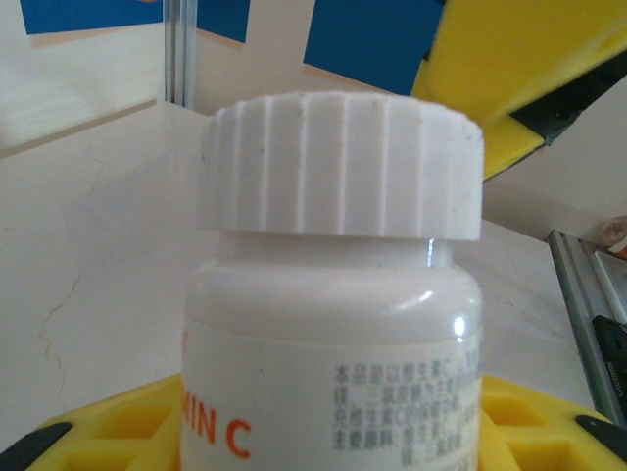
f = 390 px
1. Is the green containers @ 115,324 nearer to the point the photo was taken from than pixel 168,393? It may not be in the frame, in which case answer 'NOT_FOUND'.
NOT_FOUND
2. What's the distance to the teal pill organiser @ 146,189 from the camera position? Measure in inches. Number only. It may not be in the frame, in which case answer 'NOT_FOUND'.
NOT_FOUND
